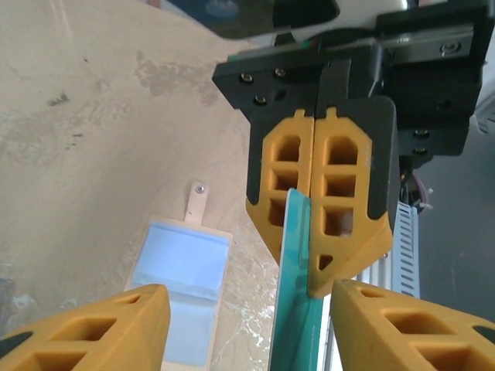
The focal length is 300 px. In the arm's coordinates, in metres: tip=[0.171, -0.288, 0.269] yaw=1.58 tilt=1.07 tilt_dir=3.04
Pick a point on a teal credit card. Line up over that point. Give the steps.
Teal credit card: at (296, 332)
Going straight down, the gripper lands at: (194, 360)
Error right in the image: about 0.019 m
Error up in the image: about -0.009 m (as if seen from straight overhead; perspective puts the point's pixel above the landing spot)
Image right, in the arm's axes = (cos(yaw), sin(yaw)) = (cos(1.58), sin(1.58)) = (-0.009, 1.000)
Image up, in the arm's axes = (-sin(yaw), cos(yaw)) = (-1.000, -0.009)
Move = error right * image right + error up * image up = 0.019 * (-0.009, 1.000) + (-0.009) * (-1.000, -0.009) = (0.009, 0.019) m
New position = tip + move = (0.171, -0.288) + (0.009, 0.019) = (0.180, -0.269) m
Distance to move = sqrt(0.009^2 + 0.019^2) = 0.021 m
Already lined up (within 0.02 m)? 0.021 >= 0.02, so no
